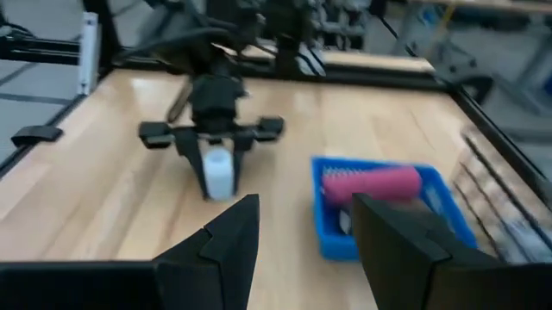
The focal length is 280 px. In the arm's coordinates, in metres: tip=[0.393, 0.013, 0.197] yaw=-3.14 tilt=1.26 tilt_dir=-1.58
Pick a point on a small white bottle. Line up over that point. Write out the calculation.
Small white bottle: pixel (217, 160)
Spot straight below the gripper: below the image
Offset right in the image ≈ -0.079 m
Offset up in the image ≈ 0.185 m
Image right, in the arm's axes = (cos(yaw), sin(yaw)) = (cos(-3.14), sin(-3.14)) = (-1.000, -0.002)
Image up, in the arm's axes = (-sin(yaw), cos(yaw)) = (0.002, -1.000)
Move = offset right × image right + offset up × image up = -0.079 × (-1.000, -0.002) + 0.185 × (0.002, -1.000) = (0.079, -0.185) m
Goal = tip + move = (0.393, 0.013) + (0.079, -0.185) = (0.472, -0.172) m
Length of the move = √(0.079² + (-0.185)²) = 0.201 m
Lined up before moving (within 0.02 m)? 0.201 ≥ 0.02, so no
